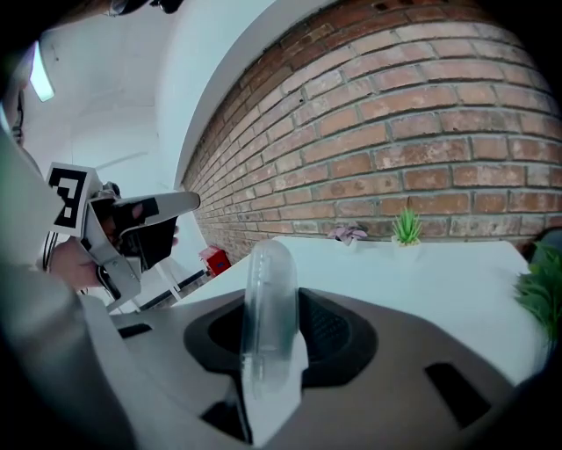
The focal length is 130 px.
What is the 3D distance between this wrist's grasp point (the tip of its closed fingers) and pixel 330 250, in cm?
29.3

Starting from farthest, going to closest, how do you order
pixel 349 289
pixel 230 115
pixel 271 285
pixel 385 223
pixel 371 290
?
pixel 230 115 > pixel 385 223 > pixel 349 289 > pixel 371 290 > pixel 271 285

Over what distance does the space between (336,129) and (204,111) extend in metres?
0.612

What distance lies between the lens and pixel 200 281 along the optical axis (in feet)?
6.111

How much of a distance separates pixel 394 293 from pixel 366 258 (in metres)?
0.113

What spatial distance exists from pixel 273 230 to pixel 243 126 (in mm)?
480

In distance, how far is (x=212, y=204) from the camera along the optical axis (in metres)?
1.008

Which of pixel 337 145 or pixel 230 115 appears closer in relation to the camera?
pixel 337 145

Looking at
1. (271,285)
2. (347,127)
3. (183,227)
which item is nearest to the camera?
(271,285)

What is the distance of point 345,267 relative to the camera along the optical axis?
27.7 cm

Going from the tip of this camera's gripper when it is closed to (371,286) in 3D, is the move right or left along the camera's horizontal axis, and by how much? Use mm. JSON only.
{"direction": "right", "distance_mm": 174}

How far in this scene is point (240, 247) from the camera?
0.957 metres

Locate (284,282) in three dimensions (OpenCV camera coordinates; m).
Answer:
(0.002, 0.044, 0.093)

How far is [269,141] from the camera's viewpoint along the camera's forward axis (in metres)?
0.428

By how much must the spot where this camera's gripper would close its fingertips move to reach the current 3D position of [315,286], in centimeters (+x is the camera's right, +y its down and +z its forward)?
(8.0, 8.1, 15.2)

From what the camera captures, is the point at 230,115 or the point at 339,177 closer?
the point at 339,177

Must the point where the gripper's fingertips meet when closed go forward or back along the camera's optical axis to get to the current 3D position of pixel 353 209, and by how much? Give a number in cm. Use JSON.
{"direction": "forward", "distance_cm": 23.1}

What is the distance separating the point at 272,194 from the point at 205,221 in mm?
1158

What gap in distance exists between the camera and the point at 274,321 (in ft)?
0.256

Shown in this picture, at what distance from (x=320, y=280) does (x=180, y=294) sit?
7.842 ft

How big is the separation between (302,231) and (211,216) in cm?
99.3

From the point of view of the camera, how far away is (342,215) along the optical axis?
0.365 m

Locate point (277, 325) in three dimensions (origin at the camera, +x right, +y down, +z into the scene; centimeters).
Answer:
(-0.2, 7.1, 7.7)

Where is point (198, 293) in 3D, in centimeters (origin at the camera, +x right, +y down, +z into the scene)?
(-24.6, 21.1, 33.3)

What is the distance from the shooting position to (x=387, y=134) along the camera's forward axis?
0.212 metres

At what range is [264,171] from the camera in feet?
1.640

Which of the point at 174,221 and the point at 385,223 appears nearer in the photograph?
the point at 174,221
